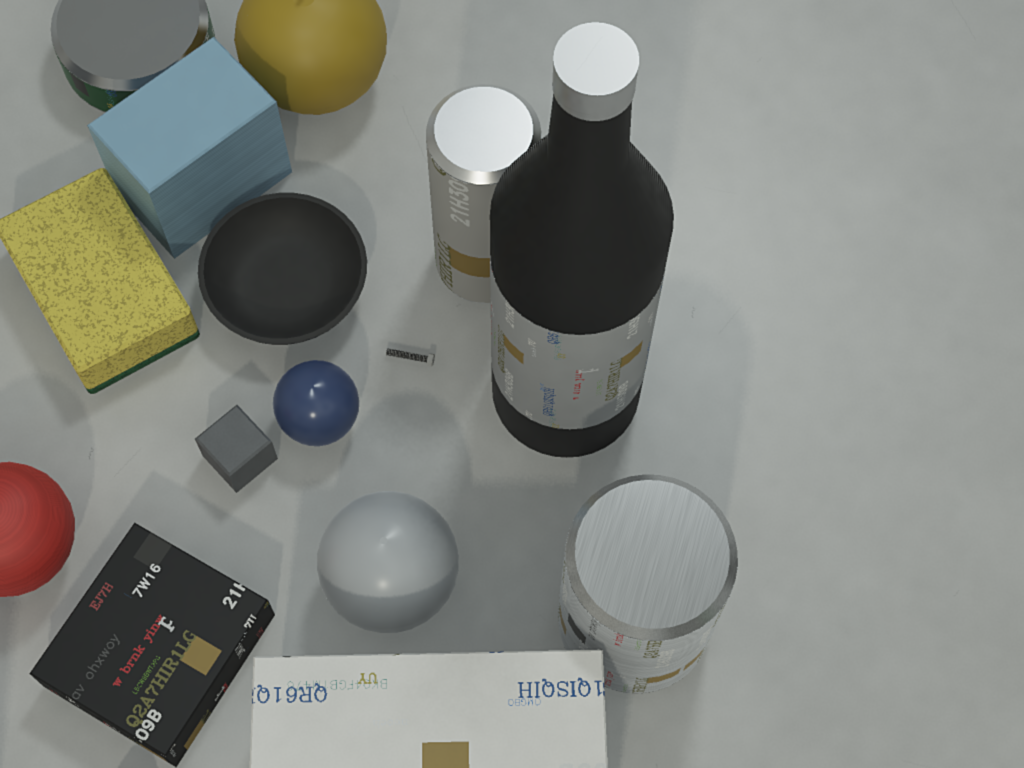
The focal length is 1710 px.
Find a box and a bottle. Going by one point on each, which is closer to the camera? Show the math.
Box: at (154, 644), depth ≈ 79.4 cm
Bottle: at (578, 258), depth ≈ 67.5 cm
Depths: 67.5 < 79.4
Closer to the camera: bottle
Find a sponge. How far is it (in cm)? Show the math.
Location: (98, 280)
Opposite edges: (50, 194), (146, 364)
Size in pixels = sqrt((146 - 50)^2 + (364 - 194)^2) = 195 px
Actual size ≈ 10.2 cm
Depth = focal length * actual size / size in pixels = 1710 * 10.2 / 195 = 89.4 cm
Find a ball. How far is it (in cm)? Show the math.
Location: (387, 562)
Opposite edges: (388, 491), (388, 632)
Size in pixels = 632 - 491 = 141 px
Actual size ≈ 6.5 cm
Depth = focal length * actual size / size in pixels = 1710 * 6.5 / 141 = 78.8 cm
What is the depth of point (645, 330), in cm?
75.6
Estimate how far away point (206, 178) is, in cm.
86.4
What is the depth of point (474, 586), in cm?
83.5
